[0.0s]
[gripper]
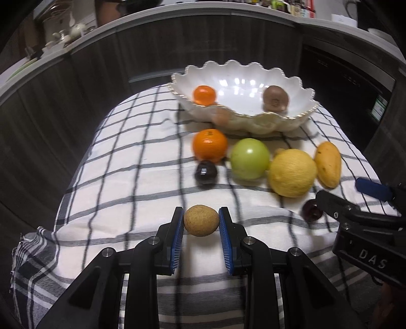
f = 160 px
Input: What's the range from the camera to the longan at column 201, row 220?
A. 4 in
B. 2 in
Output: A
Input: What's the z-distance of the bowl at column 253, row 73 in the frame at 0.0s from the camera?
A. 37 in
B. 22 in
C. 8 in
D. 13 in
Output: D
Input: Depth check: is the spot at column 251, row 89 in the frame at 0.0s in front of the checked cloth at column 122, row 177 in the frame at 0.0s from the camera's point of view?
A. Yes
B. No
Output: B
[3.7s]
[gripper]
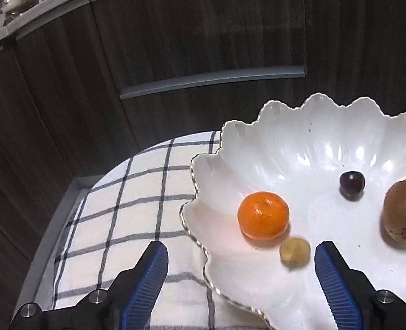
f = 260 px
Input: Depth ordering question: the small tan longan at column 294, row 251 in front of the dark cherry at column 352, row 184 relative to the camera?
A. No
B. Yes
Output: B
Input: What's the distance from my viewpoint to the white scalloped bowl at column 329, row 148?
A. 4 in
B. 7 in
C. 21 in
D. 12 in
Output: D
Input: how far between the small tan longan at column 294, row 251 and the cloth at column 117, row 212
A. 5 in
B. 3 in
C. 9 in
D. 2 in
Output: C
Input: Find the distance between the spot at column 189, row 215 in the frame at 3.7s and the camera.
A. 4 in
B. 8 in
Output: B
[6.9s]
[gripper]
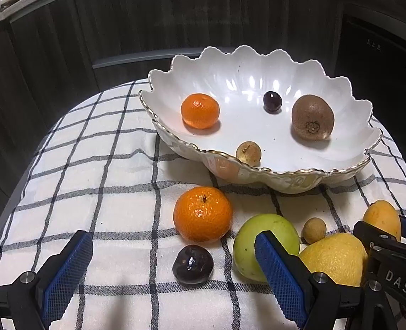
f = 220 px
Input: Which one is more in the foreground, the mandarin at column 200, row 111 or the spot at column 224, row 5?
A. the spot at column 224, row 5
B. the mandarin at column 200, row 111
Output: B
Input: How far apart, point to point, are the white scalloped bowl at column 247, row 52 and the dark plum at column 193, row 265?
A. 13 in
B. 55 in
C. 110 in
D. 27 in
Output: A
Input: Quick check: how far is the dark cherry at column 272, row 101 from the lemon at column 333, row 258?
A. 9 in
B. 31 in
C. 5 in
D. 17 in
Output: A
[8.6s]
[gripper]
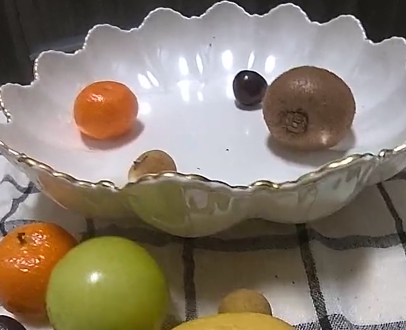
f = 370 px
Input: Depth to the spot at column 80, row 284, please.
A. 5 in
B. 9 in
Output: A
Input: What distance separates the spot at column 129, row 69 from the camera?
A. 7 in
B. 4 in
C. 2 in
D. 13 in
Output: D
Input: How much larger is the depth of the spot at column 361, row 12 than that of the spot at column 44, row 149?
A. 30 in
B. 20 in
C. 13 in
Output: B
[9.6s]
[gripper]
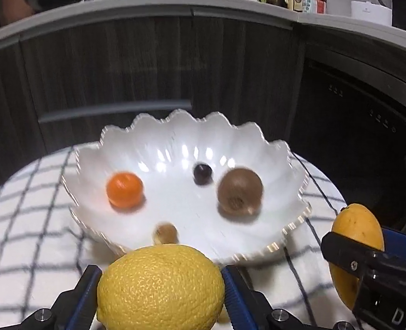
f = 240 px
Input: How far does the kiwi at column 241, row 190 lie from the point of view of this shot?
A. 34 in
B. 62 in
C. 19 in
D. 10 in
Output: D
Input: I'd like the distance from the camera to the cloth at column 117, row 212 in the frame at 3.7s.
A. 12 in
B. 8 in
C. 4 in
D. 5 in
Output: A
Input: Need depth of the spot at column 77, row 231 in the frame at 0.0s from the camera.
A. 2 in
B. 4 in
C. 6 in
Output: C
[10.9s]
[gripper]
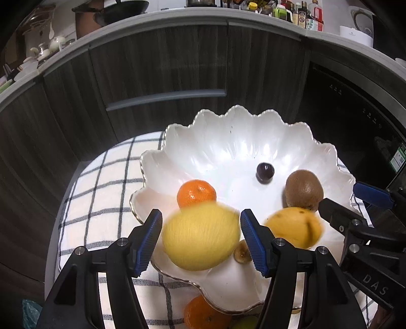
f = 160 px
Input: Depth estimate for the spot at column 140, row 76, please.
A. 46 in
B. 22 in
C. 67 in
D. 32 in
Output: B
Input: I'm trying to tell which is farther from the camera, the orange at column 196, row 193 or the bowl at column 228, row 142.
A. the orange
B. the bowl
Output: B
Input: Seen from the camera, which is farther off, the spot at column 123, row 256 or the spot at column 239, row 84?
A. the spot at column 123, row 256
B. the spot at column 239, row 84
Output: B
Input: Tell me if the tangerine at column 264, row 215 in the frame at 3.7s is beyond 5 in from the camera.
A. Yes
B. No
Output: A
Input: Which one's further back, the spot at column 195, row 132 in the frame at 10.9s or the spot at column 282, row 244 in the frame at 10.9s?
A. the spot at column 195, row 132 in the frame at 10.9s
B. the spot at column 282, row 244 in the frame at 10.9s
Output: A
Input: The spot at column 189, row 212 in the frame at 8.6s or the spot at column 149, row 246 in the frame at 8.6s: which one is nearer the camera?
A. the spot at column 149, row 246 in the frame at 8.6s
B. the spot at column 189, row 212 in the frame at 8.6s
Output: B
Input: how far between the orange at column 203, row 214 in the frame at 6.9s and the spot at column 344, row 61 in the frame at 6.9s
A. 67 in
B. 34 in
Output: B
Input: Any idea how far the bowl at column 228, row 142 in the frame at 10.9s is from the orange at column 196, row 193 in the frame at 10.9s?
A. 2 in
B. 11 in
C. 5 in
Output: C
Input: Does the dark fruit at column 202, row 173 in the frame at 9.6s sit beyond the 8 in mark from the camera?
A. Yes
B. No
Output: A
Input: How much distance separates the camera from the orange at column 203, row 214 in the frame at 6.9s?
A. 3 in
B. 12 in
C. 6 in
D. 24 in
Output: C
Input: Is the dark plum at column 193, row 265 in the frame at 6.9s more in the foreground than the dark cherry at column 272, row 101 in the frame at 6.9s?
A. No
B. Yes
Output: B
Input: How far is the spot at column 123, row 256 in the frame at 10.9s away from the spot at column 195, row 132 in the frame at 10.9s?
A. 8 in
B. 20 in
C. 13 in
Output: A
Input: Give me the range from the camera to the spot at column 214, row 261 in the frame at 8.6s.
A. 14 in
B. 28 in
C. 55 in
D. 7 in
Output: D
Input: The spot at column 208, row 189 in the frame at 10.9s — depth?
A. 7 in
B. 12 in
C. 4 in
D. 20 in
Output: A
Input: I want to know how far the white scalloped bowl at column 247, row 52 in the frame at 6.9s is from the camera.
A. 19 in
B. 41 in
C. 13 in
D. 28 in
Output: C
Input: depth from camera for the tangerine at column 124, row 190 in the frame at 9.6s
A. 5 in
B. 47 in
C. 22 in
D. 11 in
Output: D
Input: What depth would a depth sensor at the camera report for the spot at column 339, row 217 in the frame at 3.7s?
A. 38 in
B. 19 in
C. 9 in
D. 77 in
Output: C
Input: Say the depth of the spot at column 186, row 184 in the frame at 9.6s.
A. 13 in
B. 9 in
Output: A
